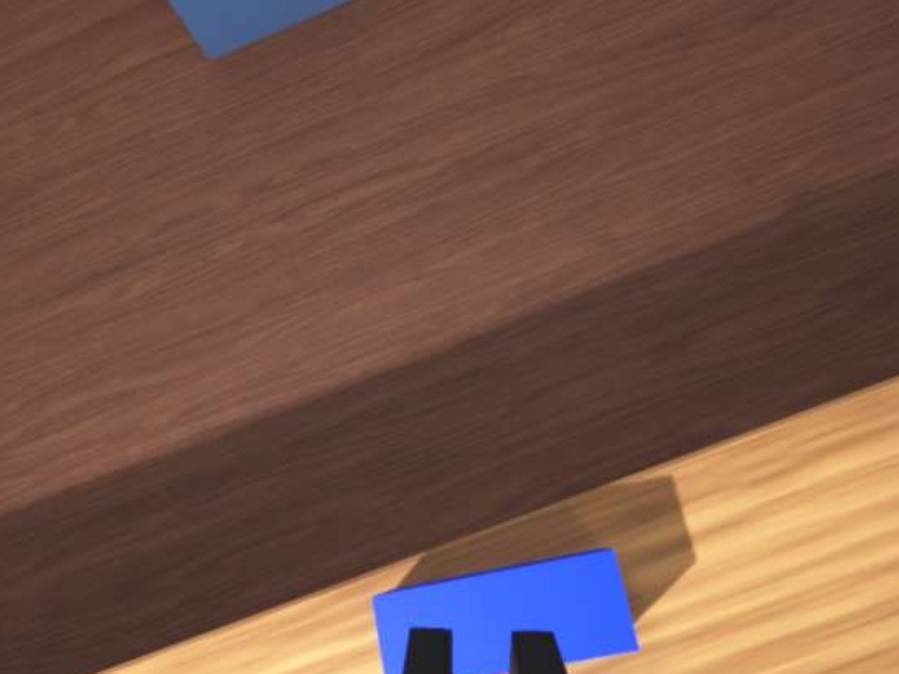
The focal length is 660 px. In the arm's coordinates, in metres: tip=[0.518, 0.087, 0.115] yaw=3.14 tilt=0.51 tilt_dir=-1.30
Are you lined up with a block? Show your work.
Block: pixel (507, 605)
Spot straight below the gripper: (503, 607)
Offset right in the picture ≈ 0.001 m
Offset up in the picture ≈ 0.001 m
Picture right, in the arm's axes = (cos(yaw), sin(yaw)) = (cos(3.14), sin(3.14)) = (-1.000, 0.002)
Picture up, in the arm's axes = (-sin(yaw), cos(yaw)) = (-0.002, -1.000)
Move = offset right × picture right + offset up × picture up = 0.001 × (-1.000, 0.002) + 0.001 × (-0.002, -1.000) = (-0.001, -0.001) m
Goal = tip + move = (0.518, 0.087) + (-0.001, -0.001) = (0.517, 0.086) m
Length of the move = √((-0.001)² + (-0.001)²) = 0.001 m
Lined up (within 0.02 m)? 0.001 < 0.02, so yes
